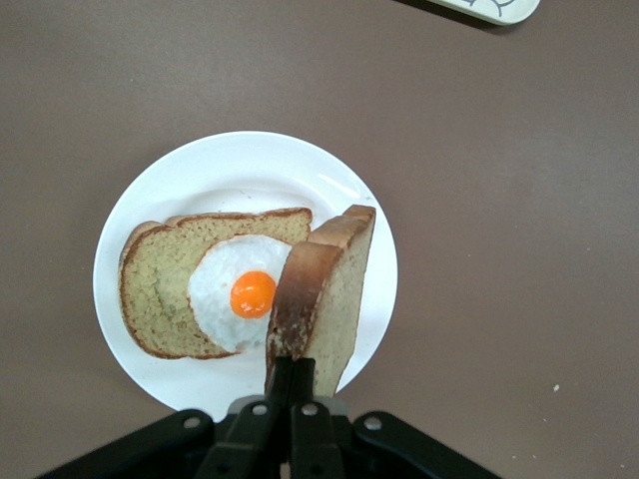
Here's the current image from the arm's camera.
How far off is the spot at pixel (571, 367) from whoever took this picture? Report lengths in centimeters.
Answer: Roughly 41.1 centimeters
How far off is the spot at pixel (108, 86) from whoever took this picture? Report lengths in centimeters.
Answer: Roughly 28.3 centimeters
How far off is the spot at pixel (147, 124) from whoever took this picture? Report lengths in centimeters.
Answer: Roughly 29.2 centimeters
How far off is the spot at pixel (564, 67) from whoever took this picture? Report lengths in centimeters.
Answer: Roughly 36.4 centimeters
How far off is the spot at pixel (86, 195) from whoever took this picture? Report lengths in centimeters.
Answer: Roughly 28.8 centimeters
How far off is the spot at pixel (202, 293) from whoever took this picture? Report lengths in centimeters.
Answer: Roughly 27.5 centimeters
